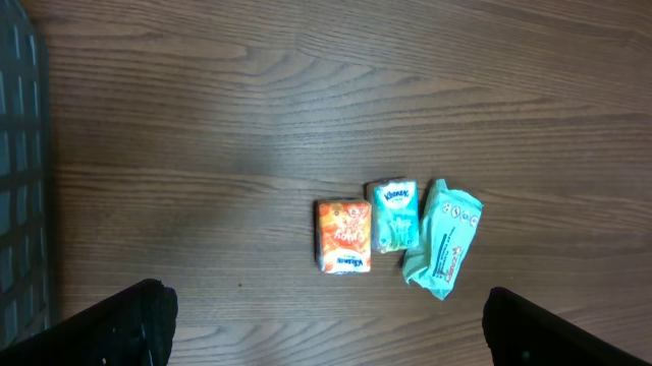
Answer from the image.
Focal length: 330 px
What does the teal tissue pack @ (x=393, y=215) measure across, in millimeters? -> 50 mm
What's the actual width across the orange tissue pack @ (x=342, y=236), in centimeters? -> 5.4 cm
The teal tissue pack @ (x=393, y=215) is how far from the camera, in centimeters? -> 34.2 cm
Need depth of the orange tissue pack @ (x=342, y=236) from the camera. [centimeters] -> 33.1 cm
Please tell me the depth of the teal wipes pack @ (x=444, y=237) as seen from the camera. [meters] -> 0.369 m
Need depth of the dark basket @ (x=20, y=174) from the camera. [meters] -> 0.221 m
